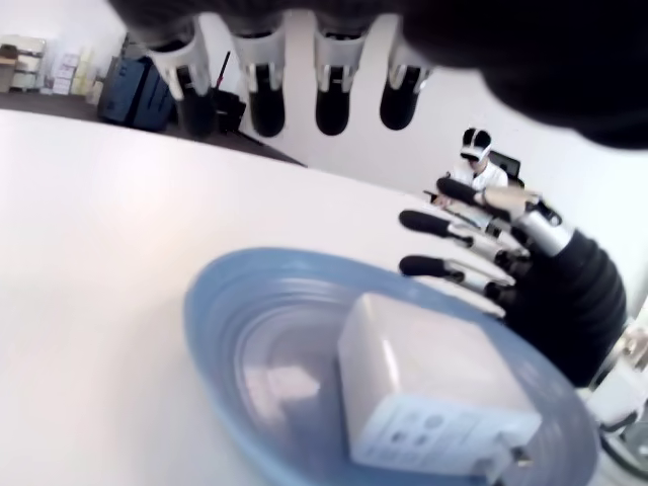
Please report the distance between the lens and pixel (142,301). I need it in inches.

Roughly 6 inches from the viewpoint.

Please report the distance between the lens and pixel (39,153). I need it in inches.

Roughly 11 inches from the viewpoint.

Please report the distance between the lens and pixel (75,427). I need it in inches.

Roughly 3 inches from the viewpoint.

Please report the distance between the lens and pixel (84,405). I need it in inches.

Roughly 4 inches from the viewpoint.

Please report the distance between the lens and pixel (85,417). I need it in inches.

Roughly 4 inches from the viewpoint.

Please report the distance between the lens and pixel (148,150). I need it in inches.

Roughly 16 inches from the viewpoint.

